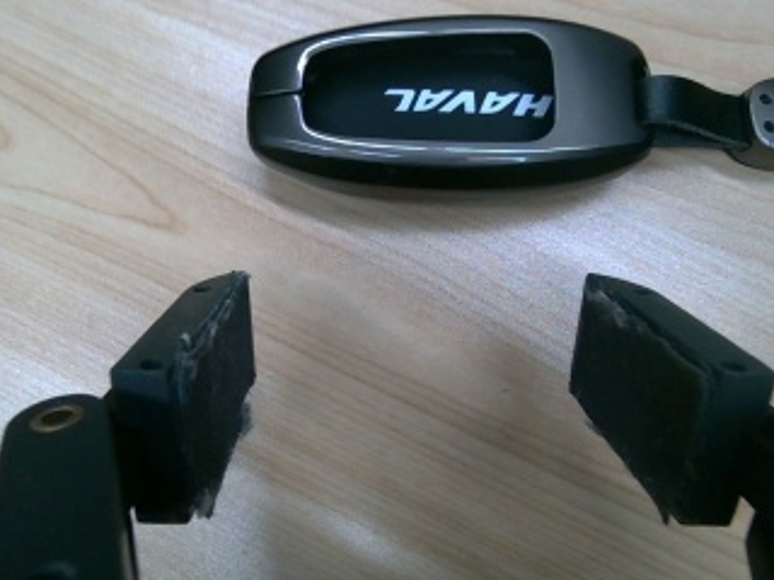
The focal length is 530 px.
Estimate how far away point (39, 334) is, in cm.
12.0
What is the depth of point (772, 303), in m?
0.119
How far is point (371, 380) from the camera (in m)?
0.117
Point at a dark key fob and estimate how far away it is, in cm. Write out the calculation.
Position in the image: (460, 102)
Opposite edges: (250, 102), (634, 102)
Span in the image = 634 - 250 = 384 px
Physical span ≈ 8.1 cm
Distance from the camera = focal length × physical span / span in the image = 530 × 8.1 / 384 = 11.2 cm
